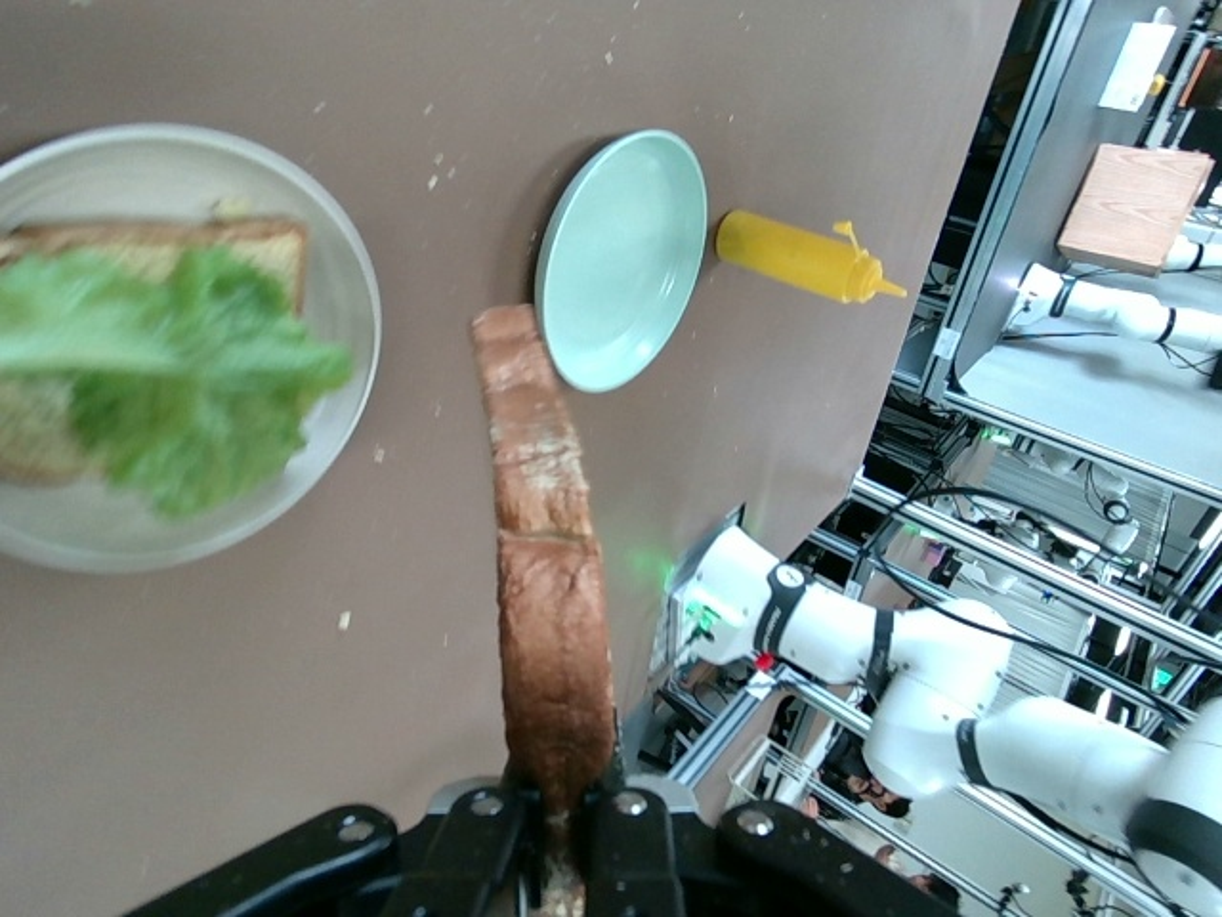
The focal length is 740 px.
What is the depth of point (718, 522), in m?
1.029
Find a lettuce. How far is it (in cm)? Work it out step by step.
Location: (193, 371)
Opposite edges: (61, 254), (282, 467)
Span in the image = √((282 - 61)² + (467 - 254)²) = 307 px
True span ≈ 12.9 cm
Distance = focal length · true span / span in the image = 740 · 12.9 / 307 = 31.1 cm
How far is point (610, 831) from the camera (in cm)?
10.7
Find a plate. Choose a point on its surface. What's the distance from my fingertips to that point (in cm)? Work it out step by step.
Where the fingertips would meet: pixel (571, 746), depth ≈ 16.4 cm
Plate: pixel (621, 253), depth ≈ 57.1 cm
Forward = object depth - fingertip depth = 57.1 - 16.4 = 40.7 cm
Right of the fingertips ≈ 1.3 cm
Down from the fingertips ≈ -22.7 cm
Distance = √(forward² + right² + down²) = √(40.7² + 1.3² + (-22.7)²) = 46.6 cm
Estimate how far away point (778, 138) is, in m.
0.704
